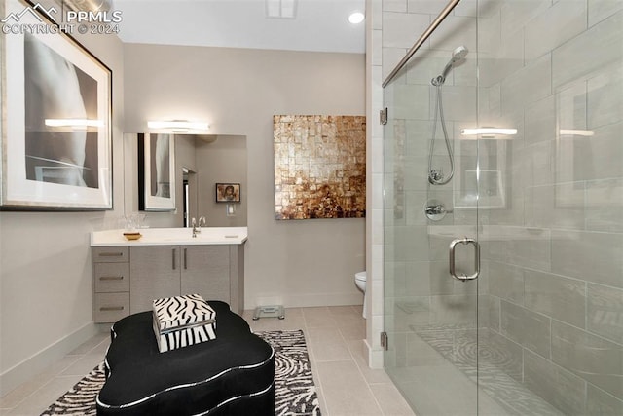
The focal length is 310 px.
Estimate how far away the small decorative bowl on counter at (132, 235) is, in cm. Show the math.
Opposite edges: (123, 236), (141, 235)
Physical size ≈ 17.8 cm
Size in the image = √((141 - 123)² + (236 - 235)²) = 18 px
Depth = focal length · physical size / size in the image = 310 · 17.8 / 18 = 306.6 cm
